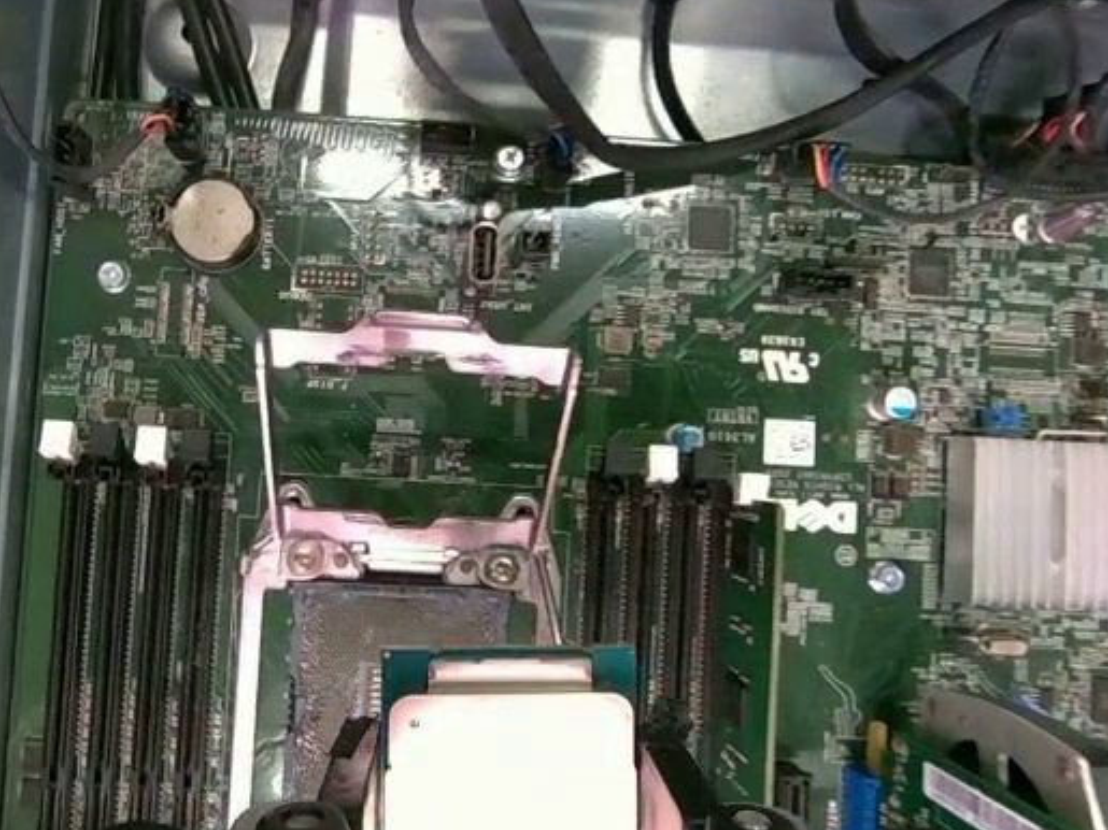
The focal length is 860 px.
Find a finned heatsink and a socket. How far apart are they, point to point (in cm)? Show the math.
Finned heatsink: at (1044, 517), depth ≈ 20.4 cm
Socket: at (338, 665), depth ≈ 20.2 cm
Gap across the image ≈ 17.3 cm
Depth gap = 20.4 − 20.2 = 0.2 cm
Straight-line distance = √(gap across the image² + depth gap²) = √(17.3² + 0.2²) = 17.3 cm
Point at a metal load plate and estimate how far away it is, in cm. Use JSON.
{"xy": [420, 401], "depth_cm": 21.0}
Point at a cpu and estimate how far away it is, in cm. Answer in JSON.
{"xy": [508, 785], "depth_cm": 14.5}
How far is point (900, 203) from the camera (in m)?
0.220
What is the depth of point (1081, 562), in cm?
20.3
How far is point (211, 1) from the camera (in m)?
0.220
